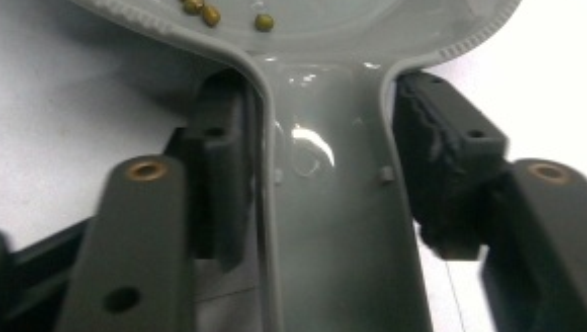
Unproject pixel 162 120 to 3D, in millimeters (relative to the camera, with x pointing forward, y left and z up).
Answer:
(108, 32, 11)

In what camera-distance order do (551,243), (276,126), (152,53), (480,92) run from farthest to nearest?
(480,92)
(152,53)
(276,126)
(551,243)

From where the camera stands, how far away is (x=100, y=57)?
10.5cm

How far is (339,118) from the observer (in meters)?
0.092

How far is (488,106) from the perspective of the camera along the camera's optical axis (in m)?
0.147

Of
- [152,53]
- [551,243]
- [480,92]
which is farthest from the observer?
[480,92]

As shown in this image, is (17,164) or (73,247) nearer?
(73,247)

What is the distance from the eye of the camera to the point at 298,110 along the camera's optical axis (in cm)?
9.1

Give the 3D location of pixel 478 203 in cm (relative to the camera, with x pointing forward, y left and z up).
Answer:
(7.6, -3.2, -0.6)

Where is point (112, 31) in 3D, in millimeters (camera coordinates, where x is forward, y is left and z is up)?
(108, 45, 34)

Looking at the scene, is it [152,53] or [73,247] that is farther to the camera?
[152,53]

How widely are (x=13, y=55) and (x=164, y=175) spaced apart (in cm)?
5.8

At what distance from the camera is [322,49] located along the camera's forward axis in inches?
4.21

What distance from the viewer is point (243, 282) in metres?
0.105

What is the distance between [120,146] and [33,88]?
2.3cm

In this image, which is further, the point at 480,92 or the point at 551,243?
the point at 480,92

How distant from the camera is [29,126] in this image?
96mm

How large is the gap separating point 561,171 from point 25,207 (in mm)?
103

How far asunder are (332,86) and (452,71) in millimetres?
69

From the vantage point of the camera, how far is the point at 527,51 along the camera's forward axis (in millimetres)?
160

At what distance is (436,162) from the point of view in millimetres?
77

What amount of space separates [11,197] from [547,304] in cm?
9.9

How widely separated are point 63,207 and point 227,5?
0.215 feet
